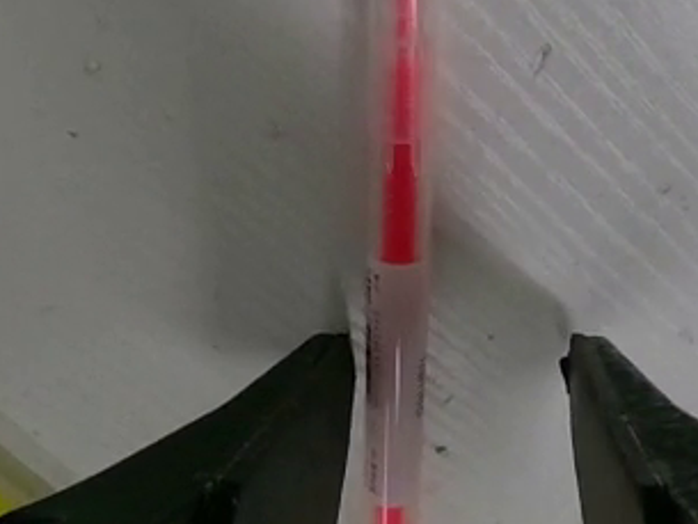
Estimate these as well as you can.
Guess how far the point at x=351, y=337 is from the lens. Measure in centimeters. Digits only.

15.1

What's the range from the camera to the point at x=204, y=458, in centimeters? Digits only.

9.4

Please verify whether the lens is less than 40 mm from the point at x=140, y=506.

No.

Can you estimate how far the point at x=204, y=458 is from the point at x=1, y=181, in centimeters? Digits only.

6.6

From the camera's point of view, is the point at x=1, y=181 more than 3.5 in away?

Yes.

